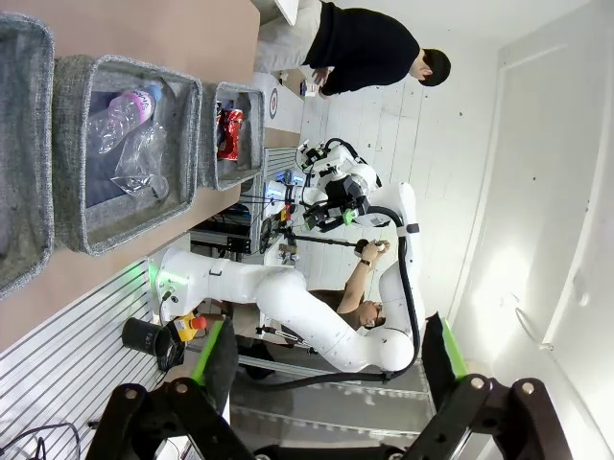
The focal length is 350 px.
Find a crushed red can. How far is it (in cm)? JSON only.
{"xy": [231, 115], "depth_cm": 75.4}
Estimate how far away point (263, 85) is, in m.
1.69
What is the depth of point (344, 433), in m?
2.94
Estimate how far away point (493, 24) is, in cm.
262.0
